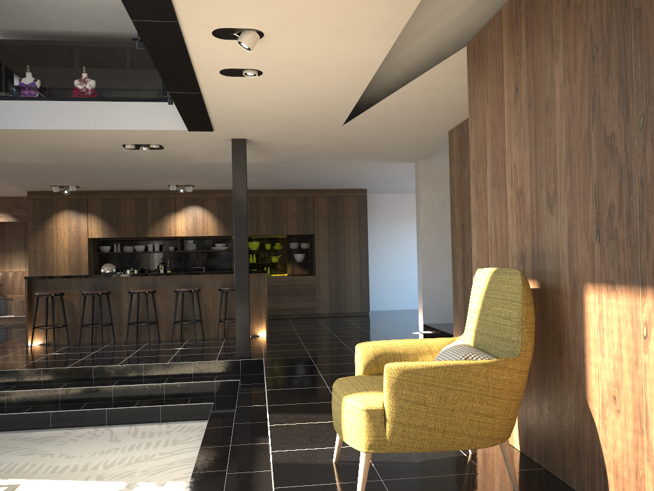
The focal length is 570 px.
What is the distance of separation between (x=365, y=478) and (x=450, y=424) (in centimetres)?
47

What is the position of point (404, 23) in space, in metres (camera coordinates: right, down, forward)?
(0.51, -1.50, 3.69)

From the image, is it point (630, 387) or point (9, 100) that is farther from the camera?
point (9, 100)

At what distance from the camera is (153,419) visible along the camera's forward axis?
6115 millimetres

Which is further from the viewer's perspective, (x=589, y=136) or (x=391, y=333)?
(x=391, y=333)

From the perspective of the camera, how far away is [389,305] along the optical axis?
42.8ft

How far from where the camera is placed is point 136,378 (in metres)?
6.64

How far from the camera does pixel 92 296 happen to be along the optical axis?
8.52 m

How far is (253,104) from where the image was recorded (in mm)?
5499

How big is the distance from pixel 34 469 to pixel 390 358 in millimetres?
3447

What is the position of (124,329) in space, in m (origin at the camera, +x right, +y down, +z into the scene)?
(-3.11, 1.17, 8.70)

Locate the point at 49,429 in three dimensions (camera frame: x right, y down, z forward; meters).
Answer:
(-2.92, 1.86, 5.96)

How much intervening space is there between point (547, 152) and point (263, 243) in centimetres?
962

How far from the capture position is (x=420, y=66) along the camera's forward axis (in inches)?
215

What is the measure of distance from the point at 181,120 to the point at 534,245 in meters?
4.61

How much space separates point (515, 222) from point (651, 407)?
1.38m

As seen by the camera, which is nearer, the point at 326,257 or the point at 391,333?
the point at 391,333

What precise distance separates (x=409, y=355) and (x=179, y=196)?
30.3 feet

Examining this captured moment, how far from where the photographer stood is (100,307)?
825cm

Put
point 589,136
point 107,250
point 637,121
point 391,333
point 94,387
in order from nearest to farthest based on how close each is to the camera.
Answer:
1. point 637,121
2. point 589,136
3. point 94,387
4. point 391,333
5. point 107,250

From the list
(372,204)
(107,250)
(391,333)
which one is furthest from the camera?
(372,204)

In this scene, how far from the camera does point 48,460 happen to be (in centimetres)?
501

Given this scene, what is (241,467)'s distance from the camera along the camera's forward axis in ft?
12.2
